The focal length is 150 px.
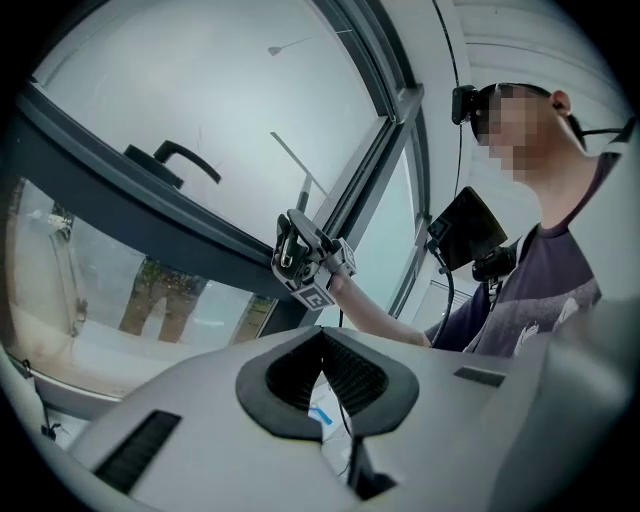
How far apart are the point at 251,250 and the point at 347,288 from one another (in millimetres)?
202

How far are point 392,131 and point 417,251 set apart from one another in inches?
72.71

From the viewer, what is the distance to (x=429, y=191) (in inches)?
59.55

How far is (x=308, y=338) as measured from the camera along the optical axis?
3.47 inches

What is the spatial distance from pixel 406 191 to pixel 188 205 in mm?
1308

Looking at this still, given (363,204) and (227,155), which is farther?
(363,204)

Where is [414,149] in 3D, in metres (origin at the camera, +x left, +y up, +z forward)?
(-0.839, 0.945, 1.067)

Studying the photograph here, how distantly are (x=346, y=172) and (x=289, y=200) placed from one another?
0.24 m

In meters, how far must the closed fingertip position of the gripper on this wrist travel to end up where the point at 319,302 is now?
0.15

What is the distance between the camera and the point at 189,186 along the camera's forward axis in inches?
8.27

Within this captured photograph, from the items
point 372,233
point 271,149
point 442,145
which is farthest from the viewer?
point 442,145

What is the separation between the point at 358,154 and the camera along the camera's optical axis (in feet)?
1.60

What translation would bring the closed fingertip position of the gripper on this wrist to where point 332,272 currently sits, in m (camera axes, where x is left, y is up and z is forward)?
(-0.014, 0.020, 0.173)

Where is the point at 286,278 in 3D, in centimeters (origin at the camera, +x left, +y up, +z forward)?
(6.3, -4.4, 27.2)

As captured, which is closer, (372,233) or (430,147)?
(372,233)

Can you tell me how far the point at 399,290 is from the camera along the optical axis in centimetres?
182.4

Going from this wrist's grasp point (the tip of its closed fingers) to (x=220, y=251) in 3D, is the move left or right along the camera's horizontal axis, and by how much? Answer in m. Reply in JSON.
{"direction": "left", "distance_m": 0.187}

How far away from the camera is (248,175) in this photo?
0.29m

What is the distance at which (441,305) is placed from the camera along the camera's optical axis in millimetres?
2531

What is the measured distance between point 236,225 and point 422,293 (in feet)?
9.99

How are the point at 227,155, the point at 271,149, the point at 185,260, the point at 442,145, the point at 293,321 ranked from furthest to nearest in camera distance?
the point at 442,145 > the point at 293,321 > the point at 271,149 > the point at 227,155 > the point at 185,260

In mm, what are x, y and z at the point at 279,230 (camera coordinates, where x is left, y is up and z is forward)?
(80, 47, 285)

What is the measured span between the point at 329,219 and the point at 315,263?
0.21 metres

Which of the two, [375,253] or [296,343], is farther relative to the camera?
[375,253]

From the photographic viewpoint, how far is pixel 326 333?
9.6 cm

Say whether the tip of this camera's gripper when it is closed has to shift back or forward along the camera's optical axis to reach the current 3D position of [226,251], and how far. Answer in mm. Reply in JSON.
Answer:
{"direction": "forward", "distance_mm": 140}

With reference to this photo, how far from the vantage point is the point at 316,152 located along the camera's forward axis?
0.40 m
